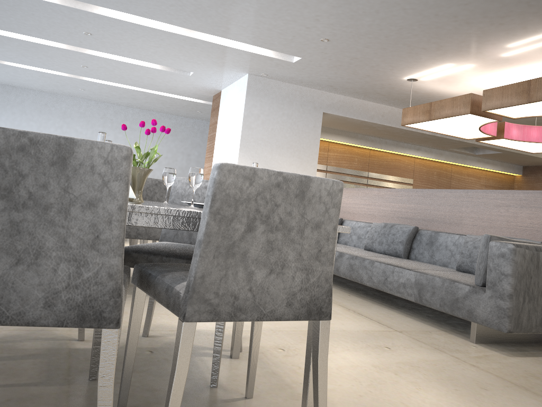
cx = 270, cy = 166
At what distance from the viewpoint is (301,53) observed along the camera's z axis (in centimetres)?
551

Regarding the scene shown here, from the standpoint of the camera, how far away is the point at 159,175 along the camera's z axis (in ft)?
34.7

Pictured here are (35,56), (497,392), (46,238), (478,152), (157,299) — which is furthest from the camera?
(478,152)

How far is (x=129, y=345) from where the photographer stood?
144 centimetres

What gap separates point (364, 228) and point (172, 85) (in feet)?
14.3

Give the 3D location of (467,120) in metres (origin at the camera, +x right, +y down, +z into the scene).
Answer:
(2.25, -0.53, 5.37)

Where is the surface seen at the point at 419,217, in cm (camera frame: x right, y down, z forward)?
(143, 48, 450)

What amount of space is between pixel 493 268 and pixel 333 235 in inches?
72.2

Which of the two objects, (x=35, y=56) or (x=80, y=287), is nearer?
(x=80, y=287)

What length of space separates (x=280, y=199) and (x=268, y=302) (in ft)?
0.86

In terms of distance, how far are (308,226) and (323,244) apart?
0.07 m

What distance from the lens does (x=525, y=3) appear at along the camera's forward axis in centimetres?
373

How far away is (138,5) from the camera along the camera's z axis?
4644 millimetres

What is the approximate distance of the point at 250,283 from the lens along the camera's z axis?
1157 mm

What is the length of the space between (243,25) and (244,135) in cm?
199

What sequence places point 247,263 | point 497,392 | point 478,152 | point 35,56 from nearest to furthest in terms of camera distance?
point 247,263 < point 497,392 < point 35,56 < point 478,152

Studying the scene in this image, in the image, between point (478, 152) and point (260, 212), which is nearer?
point (260, 212)

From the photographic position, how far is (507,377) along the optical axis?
2.20 m

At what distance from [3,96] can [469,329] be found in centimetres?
951

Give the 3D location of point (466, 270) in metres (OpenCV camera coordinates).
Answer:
(1.46, 0.77, 3.49)

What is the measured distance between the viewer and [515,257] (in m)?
2.60

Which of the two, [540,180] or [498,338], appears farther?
[540,180]

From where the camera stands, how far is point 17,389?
58.8 inches
